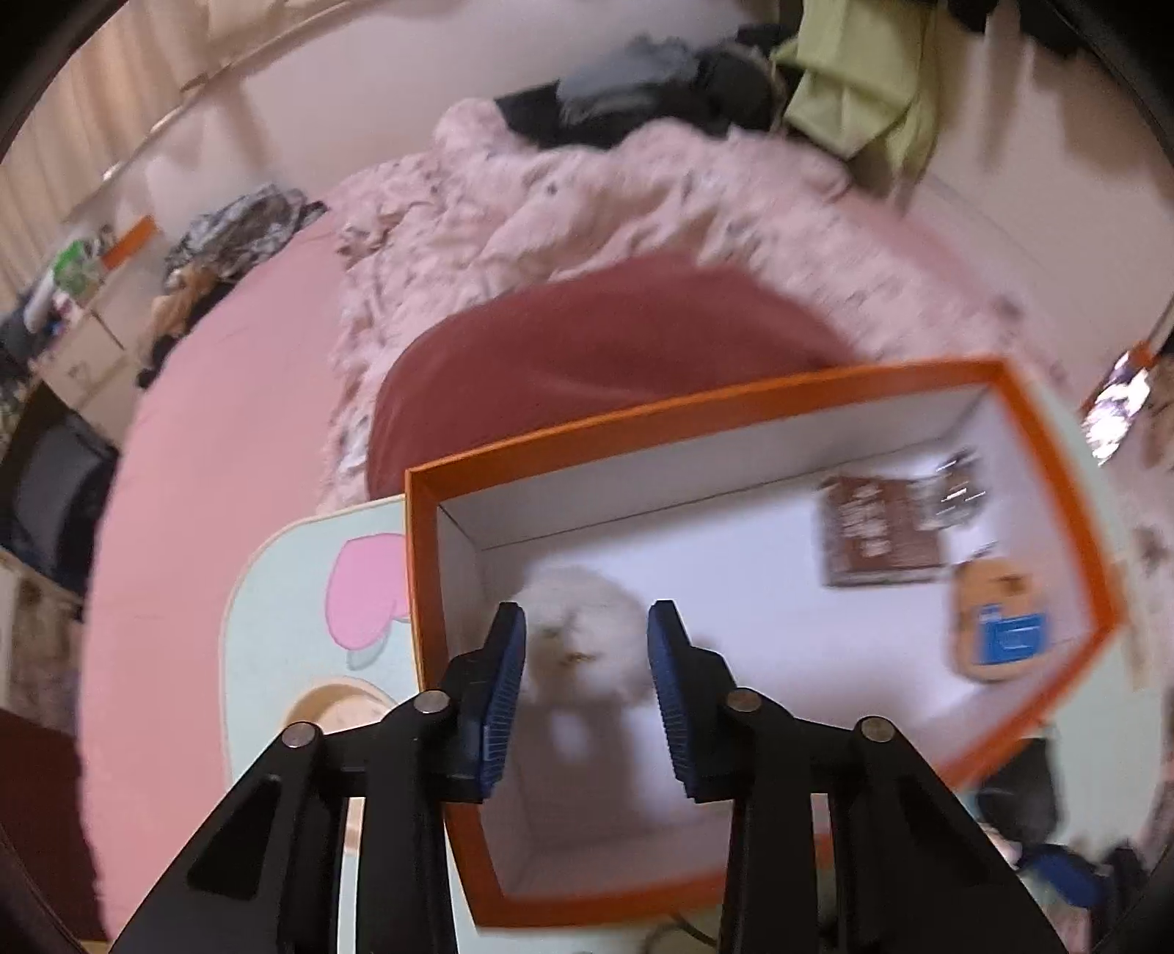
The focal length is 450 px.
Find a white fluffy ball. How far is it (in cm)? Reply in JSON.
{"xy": [580, 639], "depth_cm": 14.8}
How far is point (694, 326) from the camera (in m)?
0.22
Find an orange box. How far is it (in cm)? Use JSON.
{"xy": [734, 408], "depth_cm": 12.6}
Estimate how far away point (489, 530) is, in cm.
16.0
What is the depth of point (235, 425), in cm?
52.9
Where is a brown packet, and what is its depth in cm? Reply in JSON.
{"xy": [881, 529], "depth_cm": 14.3}
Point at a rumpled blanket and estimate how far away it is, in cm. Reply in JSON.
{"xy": [588, 213], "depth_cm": 38.2}
